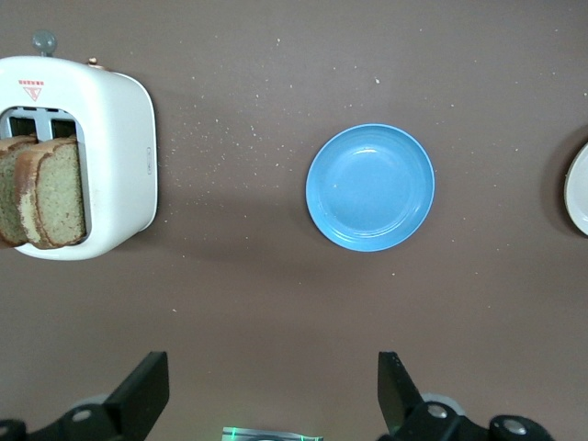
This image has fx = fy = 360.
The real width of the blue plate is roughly 20 centimeters.
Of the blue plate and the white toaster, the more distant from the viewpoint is the blue plate.
